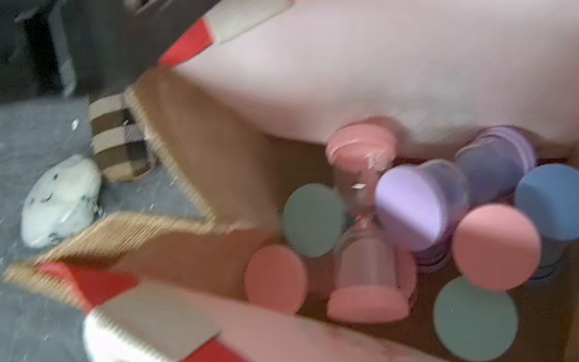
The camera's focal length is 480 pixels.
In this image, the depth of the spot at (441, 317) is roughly 0.276 m.
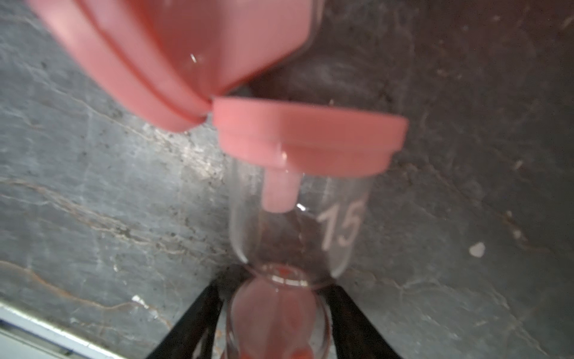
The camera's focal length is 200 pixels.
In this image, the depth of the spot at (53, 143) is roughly 0.073 m.
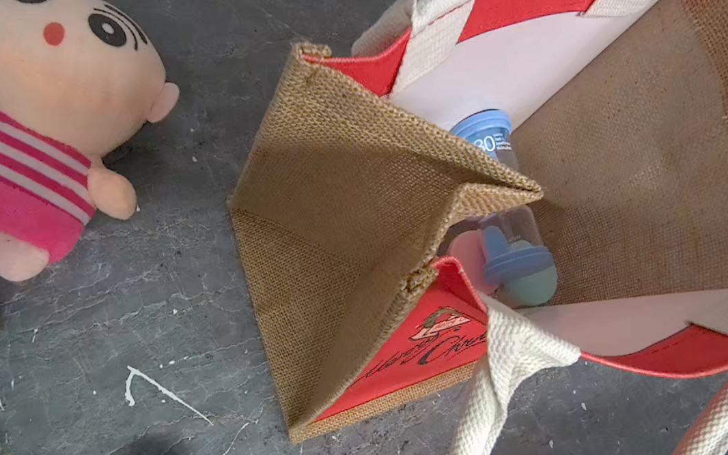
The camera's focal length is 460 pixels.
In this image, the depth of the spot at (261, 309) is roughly 0.337 m.
